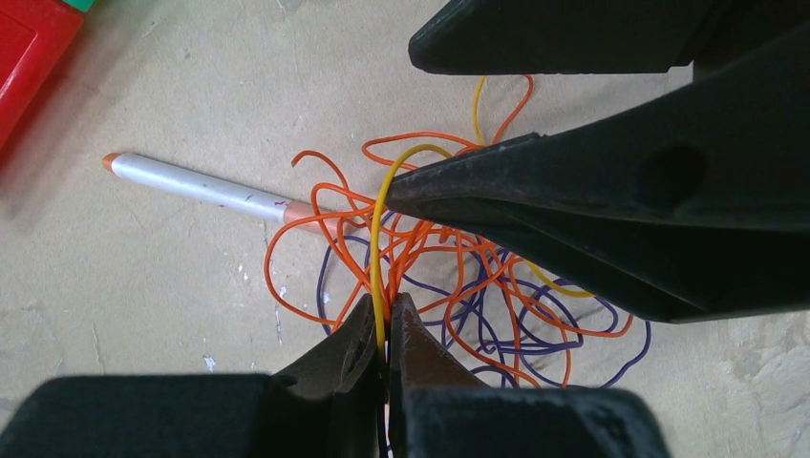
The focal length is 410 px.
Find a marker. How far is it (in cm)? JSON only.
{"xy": [133, 167], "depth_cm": 19.6}
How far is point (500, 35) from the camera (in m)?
0.109
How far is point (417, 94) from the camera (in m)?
0.199
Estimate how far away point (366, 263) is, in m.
0.207
